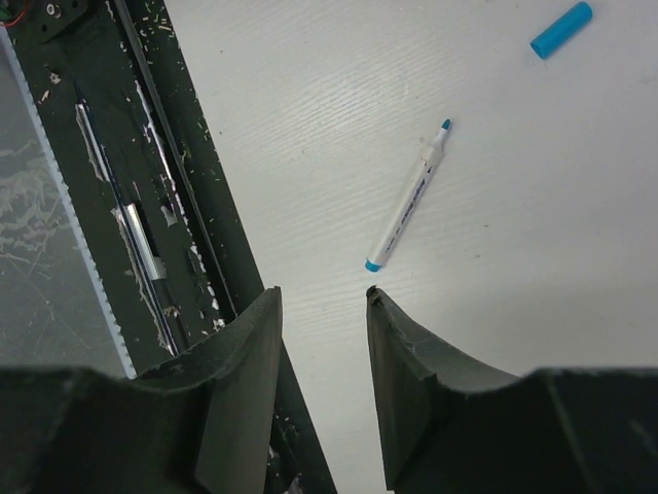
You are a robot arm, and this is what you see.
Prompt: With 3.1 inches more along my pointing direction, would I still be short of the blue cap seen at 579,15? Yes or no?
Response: Yes.

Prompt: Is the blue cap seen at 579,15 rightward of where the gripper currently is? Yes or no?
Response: Yes.

